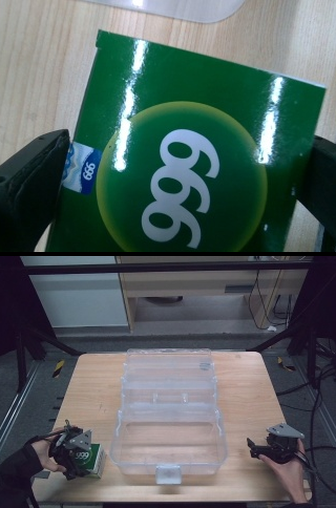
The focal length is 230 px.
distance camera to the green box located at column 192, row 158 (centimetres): 7.3
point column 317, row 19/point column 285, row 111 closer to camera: point column 285, row 111
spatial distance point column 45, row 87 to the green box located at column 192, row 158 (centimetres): 12.2
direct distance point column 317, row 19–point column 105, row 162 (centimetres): 16.2
